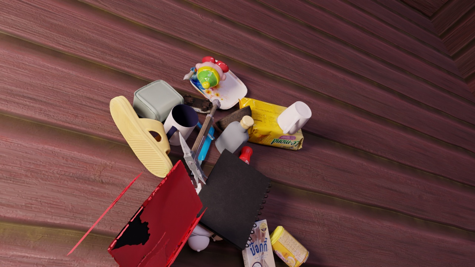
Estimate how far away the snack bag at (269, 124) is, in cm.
117.3
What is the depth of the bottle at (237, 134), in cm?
99.6
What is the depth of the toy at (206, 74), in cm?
111.7
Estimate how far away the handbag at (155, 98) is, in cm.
98.5
